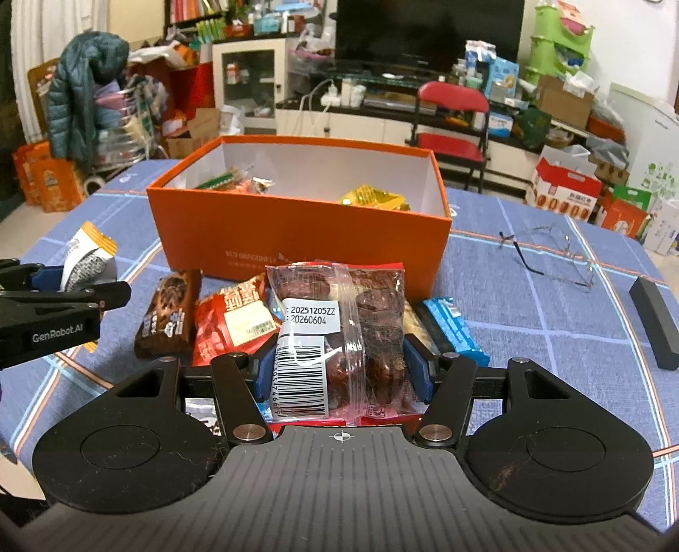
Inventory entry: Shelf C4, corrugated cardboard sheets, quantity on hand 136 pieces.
Prompt: How far does the camera sit from the blue packet near x=452, y=325?
Response: Somewhere near 26.3 cm.

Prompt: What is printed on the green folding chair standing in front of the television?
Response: The chair is red, with no visible print.

Prompt: From the blue packet near x=452, y=325, how far is the brown cookie packet near x=169, y=319?
Response: Best guess: 24.3 cm.

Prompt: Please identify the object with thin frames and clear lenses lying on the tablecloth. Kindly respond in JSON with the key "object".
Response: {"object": "eyeglasses"}

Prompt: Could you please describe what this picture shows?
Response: A robotic gripper holds a clear packet of brown food above a cloth-covered table with other snack packets and an open box, in a cluttered living room.

Prompt: what depth is the brown cookie packet near x=169, y=319 at
Response: It's about 23.5 cm away.

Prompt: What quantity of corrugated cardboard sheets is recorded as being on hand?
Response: 136 pieces

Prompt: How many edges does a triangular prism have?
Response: A triangular prism has nine edges.

